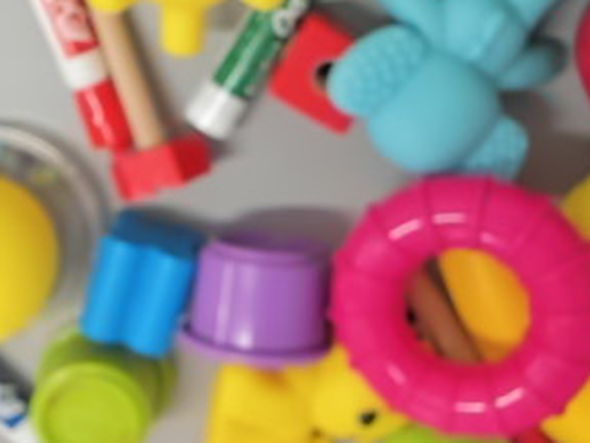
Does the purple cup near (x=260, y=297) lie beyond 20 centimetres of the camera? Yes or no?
Yes

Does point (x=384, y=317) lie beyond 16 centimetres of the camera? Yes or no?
Yes

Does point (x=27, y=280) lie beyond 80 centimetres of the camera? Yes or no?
No

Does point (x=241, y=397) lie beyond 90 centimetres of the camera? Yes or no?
No

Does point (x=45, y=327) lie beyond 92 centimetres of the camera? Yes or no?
No

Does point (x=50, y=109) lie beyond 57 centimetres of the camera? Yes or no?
No

